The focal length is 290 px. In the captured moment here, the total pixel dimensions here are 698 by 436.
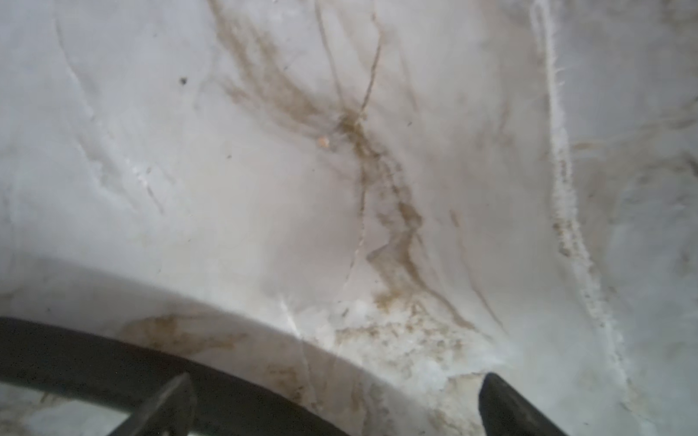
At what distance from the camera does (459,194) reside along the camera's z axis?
135 mm

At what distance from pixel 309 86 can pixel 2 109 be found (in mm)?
131

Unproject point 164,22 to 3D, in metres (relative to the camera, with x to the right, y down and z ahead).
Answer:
(-0.078, -0.077, 0.121)

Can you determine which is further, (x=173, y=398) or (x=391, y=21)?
(x=391, y=21)

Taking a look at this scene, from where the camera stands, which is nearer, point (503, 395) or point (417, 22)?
point (503, 395)

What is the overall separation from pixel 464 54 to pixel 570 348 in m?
0.137

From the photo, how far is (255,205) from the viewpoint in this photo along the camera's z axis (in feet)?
0.421

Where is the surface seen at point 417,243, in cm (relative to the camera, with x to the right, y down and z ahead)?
(3.1, 1.1, 13.5)

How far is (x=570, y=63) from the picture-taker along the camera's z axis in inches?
5.31

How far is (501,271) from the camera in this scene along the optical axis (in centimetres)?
13.8

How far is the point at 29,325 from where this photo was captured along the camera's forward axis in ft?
0.404

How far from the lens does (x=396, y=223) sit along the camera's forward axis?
133 mm

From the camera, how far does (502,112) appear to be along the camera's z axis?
13.4 centimetres

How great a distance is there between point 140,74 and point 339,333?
13.7 cm

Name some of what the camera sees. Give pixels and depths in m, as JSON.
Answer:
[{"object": "black strap", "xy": [61, 346], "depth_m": 0.121}]

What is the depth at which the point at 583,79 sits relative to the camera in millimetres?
136

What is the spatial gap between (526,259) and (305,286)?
0.103 m

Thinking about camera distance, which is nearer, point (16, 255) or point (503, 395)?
point (503, 395)
